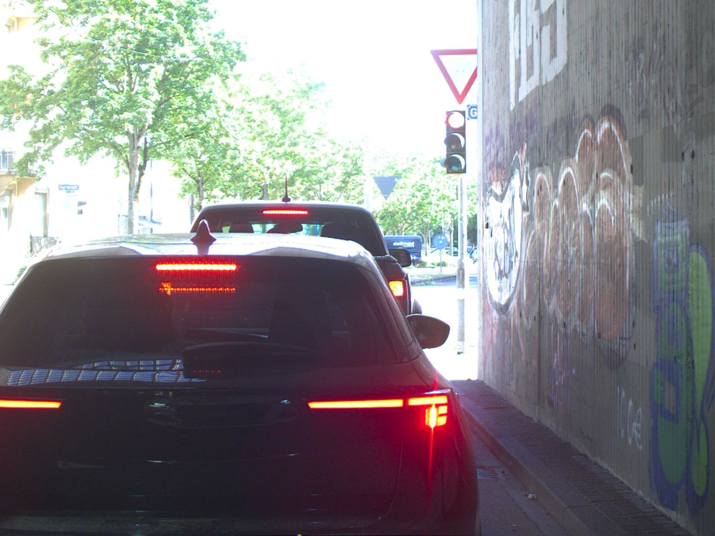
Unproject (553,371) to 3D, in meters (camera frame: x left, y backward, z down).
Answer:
(-1.52, -11.87, 0.80)

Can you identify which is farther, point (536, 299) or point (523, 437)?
point (536, 299)

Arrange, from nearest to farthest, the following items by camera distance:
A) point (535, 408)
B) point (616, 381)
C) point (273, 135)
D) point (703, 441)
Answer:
point (703, 441) < point (616, 381) < point (535, 408) < point (273, 135)

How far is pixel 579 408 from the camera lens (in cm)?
1070

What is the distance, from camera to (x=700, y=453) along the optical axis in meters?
7.40

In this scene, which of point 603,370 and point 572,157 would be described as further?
point 572,157

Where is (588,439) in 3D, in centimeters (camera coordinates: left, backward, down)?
(-157, -1045, 116)

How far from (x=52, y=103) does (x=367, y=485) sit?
52197 mm

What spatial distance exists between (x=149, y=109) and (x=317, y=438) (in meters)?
50.5

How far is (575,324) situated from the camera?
1096 cm

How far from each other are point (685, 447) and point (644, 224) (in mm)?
1489

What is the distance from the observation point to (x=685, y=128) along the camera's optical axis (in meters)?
7.67

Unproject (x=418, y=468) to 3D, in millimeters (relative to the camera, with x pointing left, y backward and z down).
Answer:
(-178, -4422, 576)

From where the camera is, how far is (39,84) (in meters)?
55.9

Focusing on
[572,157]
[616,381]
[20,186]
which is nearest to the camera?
[616,381]

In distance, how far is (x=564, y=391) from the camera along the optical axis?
1142 cm

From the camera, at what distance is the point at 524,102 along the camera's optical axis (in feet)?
44.4

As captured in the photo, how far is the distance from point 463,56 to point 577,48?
8.88 meters

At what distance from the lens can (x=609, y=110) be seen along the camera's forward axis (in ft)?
32.0

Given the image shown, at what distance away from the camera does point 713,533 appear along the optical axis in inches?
281

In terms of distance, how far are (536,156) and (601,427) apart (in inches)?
132

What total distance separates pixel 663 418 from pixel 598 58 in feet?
9.10

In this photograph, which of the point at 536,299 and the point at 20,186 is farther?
the point at 20,186
